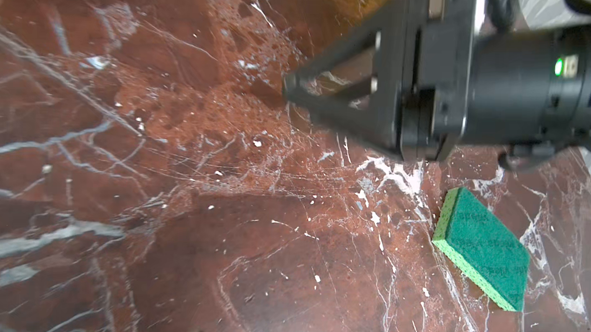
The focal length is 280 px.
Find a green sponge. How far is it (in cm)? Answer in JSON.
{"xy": [476, 241], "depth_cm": 28.9}
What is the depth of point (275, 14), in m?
0.285
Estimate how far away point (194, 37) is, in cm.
23.9
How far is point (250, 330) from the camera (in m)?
0.194
